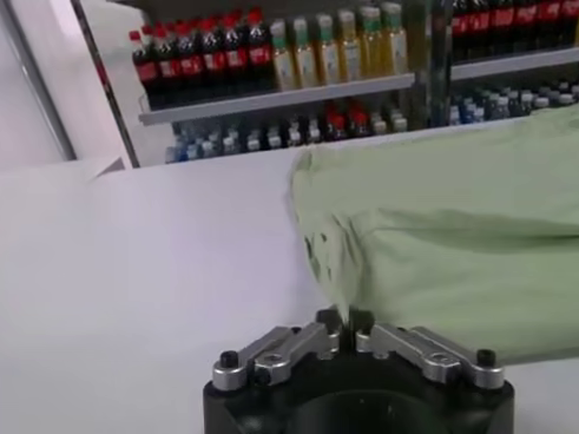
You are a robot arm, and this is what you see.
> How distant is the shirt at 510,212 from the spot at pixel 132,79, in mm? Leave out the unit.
1356
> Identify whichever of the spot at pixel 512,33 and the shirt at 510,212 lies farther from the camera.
spot at pixel 512,33
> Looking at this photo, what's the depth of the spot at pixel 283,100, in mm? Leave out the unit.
1253
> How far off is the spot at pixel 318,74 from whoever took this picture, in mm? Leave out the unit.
1260
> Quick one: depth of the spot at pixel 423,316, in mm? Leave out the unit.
235
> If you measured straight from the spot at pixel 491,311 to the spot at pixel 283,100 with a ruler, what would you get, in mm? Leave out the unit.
1118
